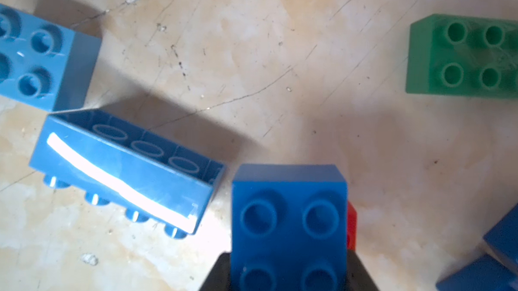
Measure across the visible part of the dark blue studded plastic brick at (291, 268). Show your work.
True span ≈ 3.0 cm
Endpoints: (231, 268), (345, 269)
Apparent span = √((345 - 231)² + (269 - 268)²) = 114 px
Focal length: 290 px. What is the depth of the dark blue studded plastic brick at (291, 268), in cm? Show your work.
Distance from the camera = focal length · true span / apparent span = 290 · 3.0 / 114 = 7.6 cm
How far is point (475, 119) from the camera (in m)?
0.15
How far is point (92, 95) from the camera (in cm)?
13.3
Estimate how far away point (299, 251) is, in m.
0.08
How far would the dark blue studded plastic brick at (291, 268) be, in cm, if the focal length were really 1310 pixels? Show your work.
Distance from the camera = focal length · true span / apparent span = 1310 · 3.0 / 114 = 34.5 cm
